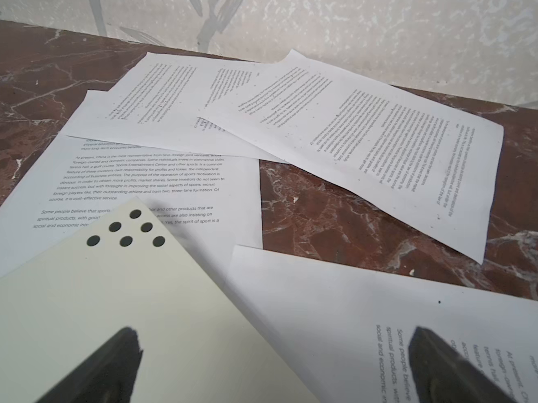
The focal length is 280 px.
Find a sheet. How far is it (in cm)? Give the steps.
Pixel: (405, 150)
Endpoints: (261, 74), (493, 196)
Apparent size = sqrt((493 - 261)**2 + (196 - 74)**2) = 262 px
Physical size ~ 29.6 cm
Depth = focal length * physical size / apparent size = 280 * 29.6 / 262 = 31.6 cm
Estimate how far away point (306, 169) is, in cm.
26.1
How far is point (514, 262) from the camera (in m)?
0.205
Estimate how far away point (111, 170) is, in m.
0.256
